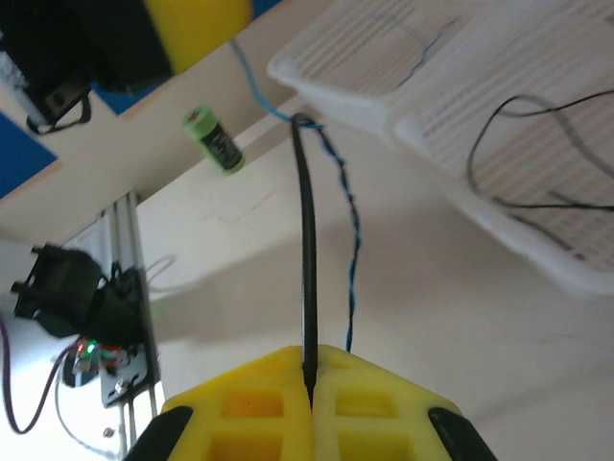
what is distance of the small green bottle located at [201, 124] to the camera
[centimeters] 55
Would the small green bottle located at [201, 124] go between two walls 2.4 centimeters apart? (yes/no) no
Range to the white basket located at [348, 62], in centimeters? 62
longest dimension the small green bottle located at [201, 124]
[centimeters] 11
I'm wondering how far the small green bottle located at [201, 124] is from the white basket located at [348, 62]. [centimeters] 26
